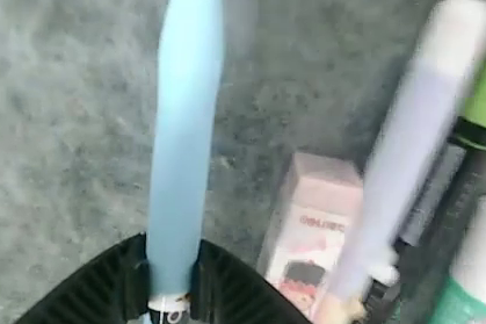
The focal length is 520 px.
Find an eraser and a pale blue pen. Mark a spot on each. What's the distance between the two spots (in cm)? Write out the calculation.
Eraser: pixel (312, 224), depth ≈ 12.7 cm
Pale blue pen: pixel (182, 102), depth ≈ 10.2 cm
Difference across the image ≈ 4.0 cm
Depth difference = 12.7 - 10.2 = 2.5 cm
Distance = √(difference across the image² + depth difference²) = √(4.0² + 2.5²) = 4.7 cm
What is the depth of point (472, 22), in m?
0.115
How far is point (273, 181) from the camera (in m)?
0.140
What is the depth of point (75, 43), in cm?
12.7
